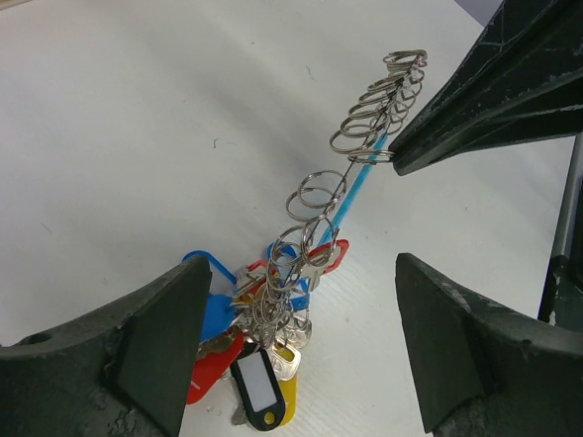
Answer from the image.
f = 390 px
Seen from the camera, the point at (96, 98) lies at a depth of 264 mm.
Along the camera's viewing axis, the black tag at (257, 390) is 218 mm out.
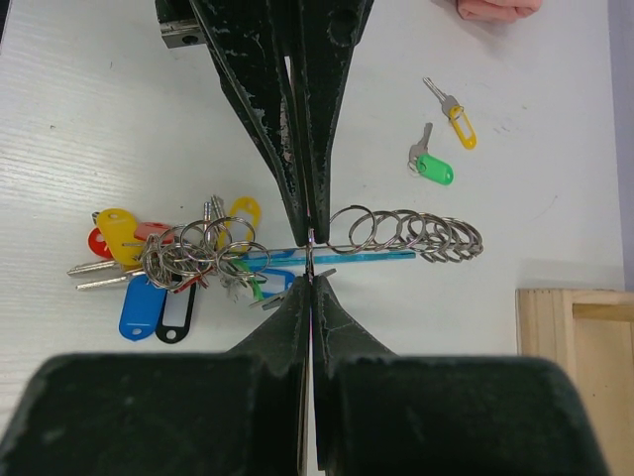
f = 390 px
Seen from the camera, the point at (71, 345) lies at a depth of 232 mm.
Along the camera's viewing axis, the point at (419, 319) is 352 mm out.
